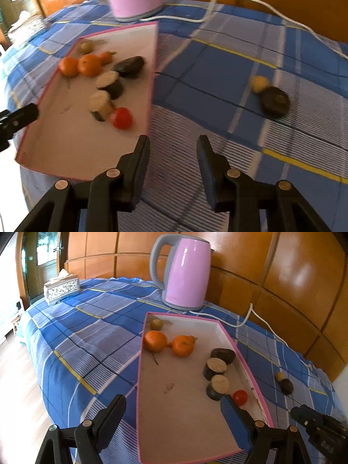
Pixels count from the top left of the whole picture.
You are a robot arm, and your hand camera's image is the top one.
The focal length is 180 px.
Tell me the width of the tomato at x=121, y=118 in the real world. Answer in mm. 26 millimetres
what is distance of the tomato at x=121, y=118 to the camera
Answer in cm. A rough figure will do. 19 centimetres
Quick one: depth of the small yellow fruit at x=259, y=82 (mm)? 213 millimetres
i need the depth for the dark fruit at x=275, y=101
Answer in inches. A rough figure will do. 7 inches
